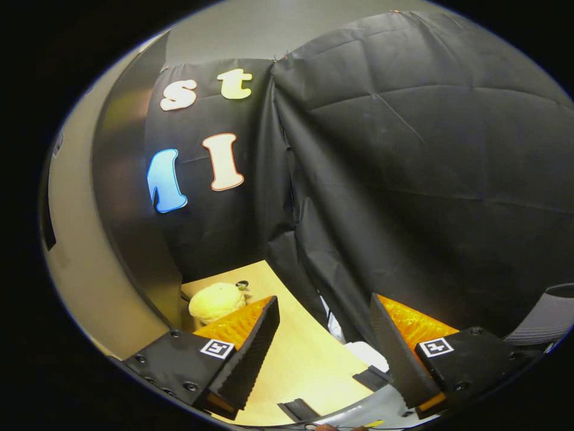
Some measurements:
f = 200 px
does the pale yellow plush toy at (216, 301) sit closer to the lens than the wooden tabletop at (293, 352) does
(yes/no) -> No
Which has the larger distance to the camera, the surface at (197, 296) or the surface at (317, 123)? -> The surface at (317, 123)
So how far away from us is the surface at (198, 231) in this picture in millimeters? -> 825mm
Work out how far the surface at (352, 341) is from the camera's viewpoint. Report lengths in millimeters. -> 762mm
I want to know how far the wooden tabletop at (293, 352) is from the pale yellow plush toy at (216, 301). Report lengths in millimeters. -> 255mm
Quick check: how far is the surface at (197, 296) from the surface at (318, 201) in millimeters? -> 629mm
